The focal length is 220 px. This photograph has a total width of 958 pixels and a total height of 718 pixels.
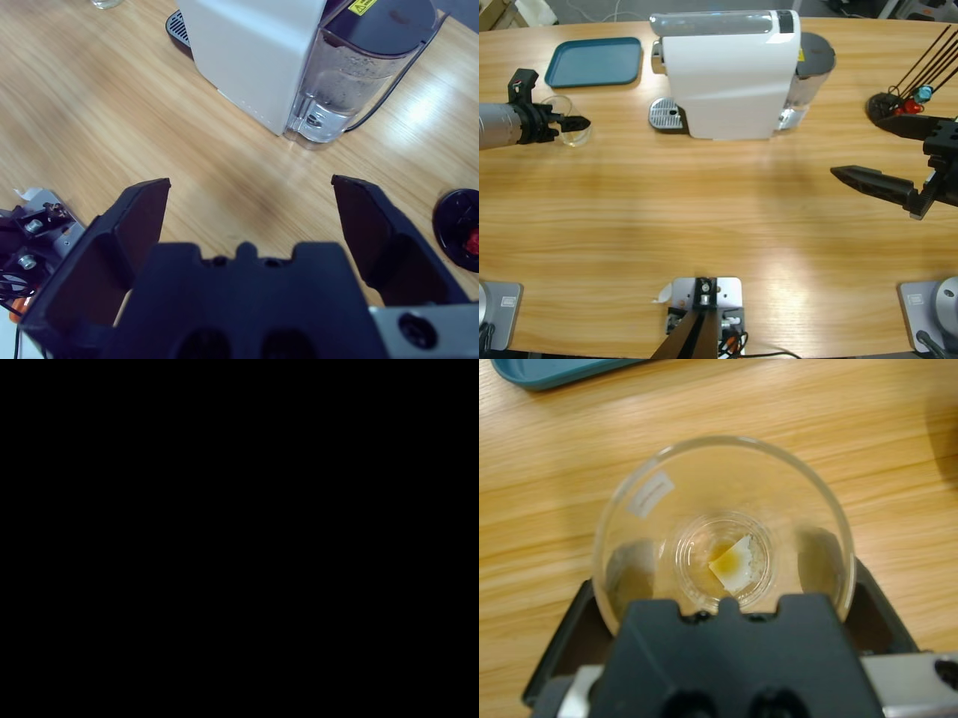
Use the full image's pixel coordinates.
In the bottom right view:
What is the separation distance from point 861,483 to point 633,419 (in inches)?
6.12

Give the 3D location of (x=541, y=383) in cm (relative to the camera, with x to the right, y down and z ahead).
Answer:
(-11.8, -10.9, 13.8)

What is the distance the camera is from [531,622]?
0.144 m

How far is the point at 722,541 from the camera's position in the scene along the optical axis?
0.448ft

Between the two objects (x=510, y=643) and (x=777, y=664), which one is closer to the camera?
(x=777, y=664)

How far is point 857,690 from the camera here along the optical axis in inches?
1.56

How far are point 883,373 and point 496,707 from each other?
34.9cm

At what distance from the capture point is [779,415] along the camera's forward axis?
0.479 ft

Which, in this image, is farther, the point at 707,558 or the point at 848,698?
the point at 707,558

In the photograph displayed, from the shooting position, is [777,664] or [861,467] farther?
[861,467]

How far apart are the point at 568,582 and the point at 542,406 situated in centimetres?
12.1

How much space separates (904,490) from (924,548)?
0.133 feet

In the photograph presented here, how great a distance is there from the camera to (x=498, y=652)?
0.144 metres

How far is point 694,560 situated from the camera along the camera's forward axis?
0.444 feet

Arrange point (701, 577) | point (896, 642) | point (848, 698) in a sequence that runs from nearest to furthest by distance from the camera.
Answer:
1. point (848, 698)
2. point (896, 642)
3. point (701, 577)

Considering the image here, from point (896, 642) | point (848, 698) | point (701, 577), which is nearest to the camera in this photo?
point (848, 698)

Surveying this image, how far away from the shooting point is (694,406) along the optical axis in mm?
146

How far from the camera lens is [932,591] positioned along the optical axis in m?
0.144

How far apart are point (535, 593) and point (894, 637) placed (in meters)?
0.192

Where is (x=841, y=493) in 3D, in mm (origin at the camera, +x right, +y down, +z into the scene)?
(77, -39, 145)

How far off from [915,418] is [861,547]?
0.096 m

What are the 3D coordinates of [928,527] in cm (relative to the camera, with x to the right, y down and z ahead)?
(13.5, -1.7, 14.4)

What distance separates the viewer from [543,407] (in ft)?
0.481
